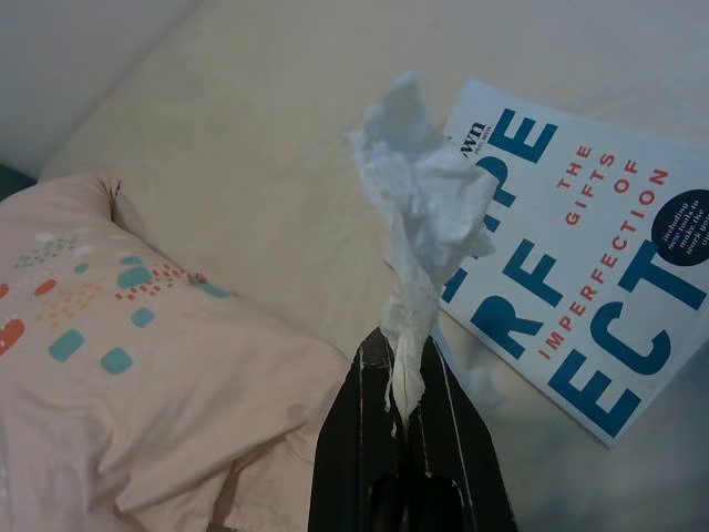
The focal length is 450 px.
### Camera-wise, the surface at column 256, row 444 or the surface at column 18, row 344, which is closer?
the surface at column 256, row 444

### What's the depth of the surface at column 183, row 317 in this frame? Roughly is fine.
33 cm

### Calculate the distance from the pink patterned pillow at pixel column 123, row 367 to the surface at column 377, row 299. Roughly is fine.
18 cm

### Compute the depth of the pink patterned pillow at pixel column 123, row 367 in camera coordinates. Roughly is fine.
31 cm

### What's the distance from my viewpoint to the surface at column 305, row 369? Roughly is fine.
31 cm

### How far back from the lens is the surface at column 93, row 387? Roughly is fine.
31 cm

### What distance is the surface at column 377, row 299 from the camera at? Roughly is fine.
33 cm

